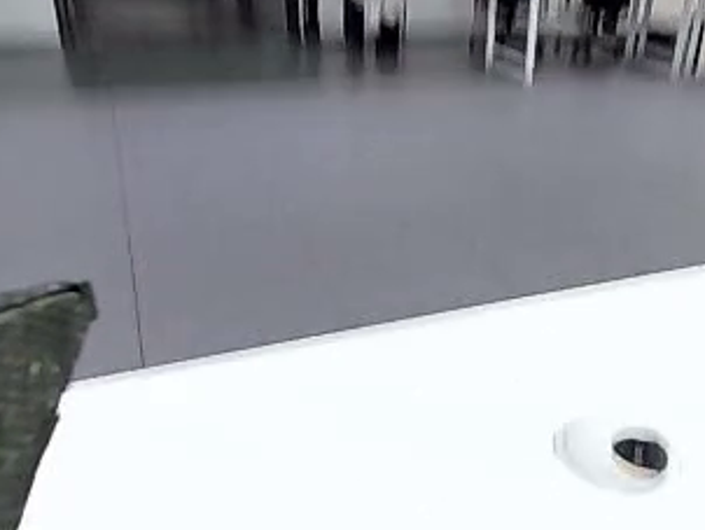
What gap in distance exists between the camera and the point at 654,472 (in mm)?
337

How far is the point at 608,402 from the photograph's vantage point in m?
0.394

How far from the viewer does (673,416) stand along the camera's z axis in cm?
37.8

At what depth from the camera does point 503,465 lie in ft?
1.151

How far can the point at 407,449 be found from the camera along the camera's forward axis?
1.207 ft

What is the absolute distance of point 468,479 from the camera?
0.344 metres

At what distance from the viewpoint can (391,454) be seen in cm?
36.7
